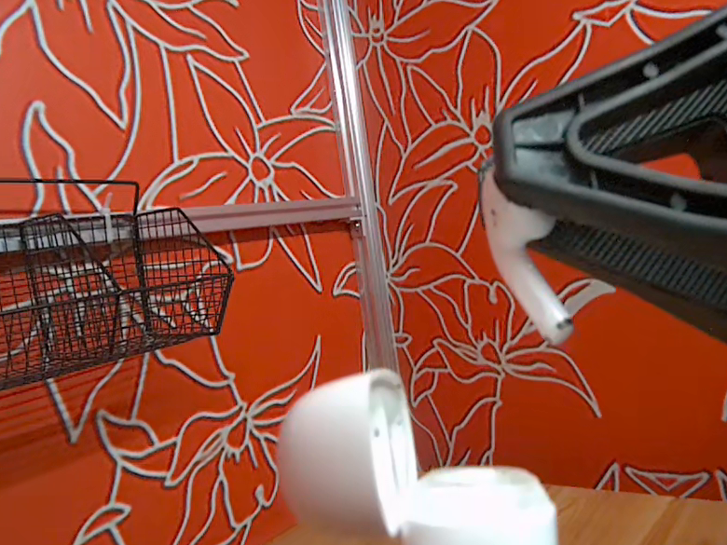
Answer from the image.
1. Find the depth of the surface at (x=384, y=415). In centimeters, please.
It's about 9.3 centimeters away.
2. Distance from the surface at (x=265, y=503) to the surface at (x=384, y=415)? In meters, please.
Approximately 0.840 meters.
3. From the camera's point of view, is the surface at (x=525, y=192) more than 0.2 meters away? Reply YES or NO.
NO
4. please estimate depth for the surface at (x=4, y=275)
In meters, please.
Looks like 0.679 meters.
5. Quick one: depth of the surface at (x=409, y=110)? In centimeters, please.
About 97.4 centimeters.
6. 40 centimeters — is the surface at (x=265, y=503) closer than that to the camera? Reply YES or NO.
NO
